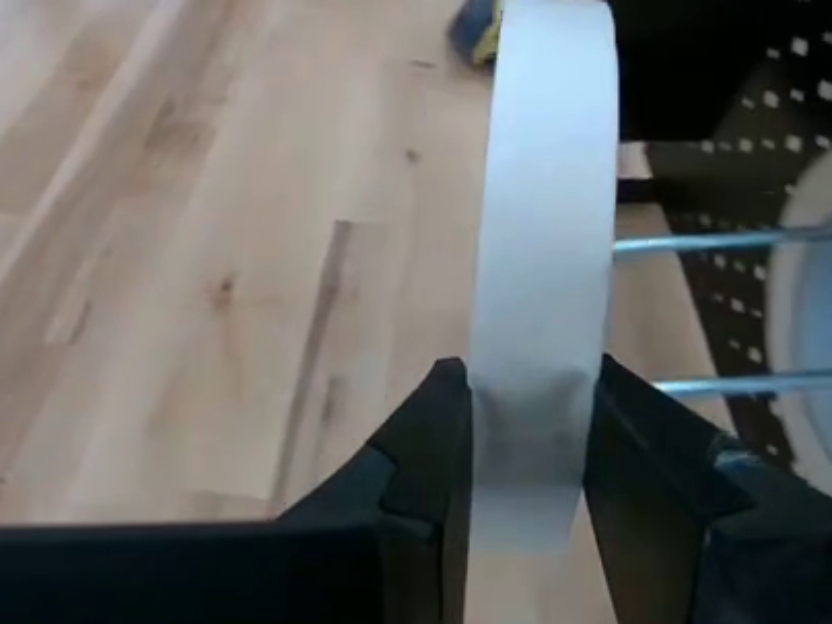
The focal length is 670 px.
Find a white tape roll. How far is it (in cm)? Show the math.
Location: (548, 186)
Endpoints: (478, 267), (607, 279)
Apparent size = √((607 - 478)² + (279 - 267)²) = 130 px
Physical size ≈ 1.8 cm
Depth = focal length × physical size / apparent size = 670 × 1.8 / 130 = 9.3 cm
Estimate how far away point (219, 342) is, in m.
0.34
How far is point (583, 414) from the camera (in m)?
0.09
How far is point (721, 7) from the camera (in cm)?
23.2
